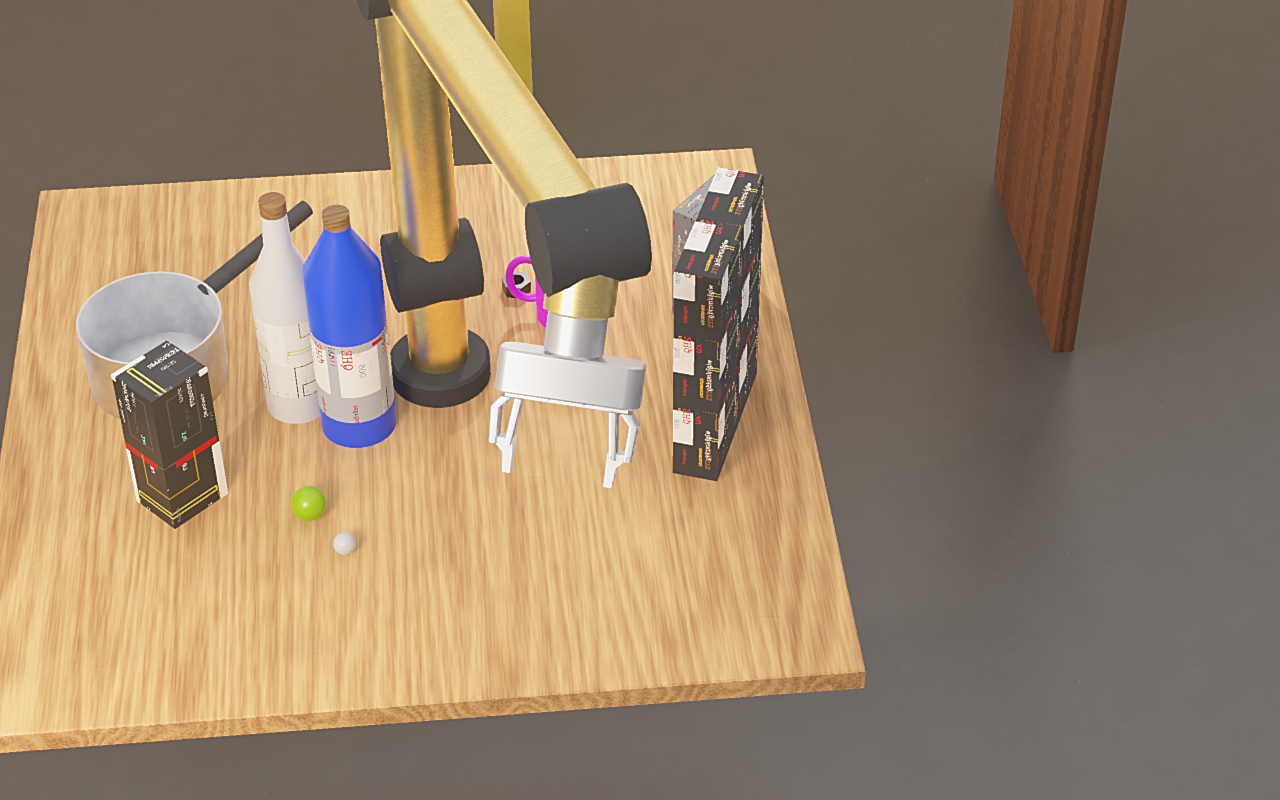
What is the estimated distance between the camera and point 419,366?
284.9cm

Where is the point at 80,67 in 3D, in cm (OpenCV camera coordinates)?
(-108.5, -64.5, 467.1)

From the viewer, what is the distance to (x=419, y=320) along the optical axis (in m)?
2.796

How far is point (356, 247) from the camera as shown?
8.681 feet

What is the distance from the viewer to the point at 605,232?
2.268 m

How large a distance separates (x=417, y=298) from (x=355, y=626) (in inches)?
15.52

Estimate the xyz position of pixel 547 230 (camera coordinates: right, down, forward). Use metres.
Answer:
(-0.087, -0.159, 2.257)

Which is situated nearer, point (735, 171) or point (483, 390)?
point (735, 171)

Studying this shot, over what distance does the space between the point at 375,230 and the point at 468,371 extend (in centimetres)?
34.6

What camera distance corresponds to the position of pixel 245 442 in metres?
2.812

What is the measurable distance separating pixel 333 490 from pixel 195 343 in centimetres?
31.8

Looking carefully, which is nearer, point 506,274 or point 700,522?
point 700,522

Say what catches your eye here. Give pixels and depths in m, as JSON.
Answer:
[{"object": "ball", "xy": [344, 543], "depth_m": 2.658}, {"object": "bottle", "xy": [349, 335], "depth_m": 2.689}]

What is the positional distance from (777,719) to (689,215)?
90.0cm

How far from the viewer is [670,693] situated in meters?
2.540

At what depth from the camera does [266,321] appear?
2736 mm

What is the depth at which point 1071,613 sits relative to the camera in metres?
3.591

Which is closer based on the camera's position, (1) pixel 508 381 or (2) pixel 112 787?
(1) pixel 508 381
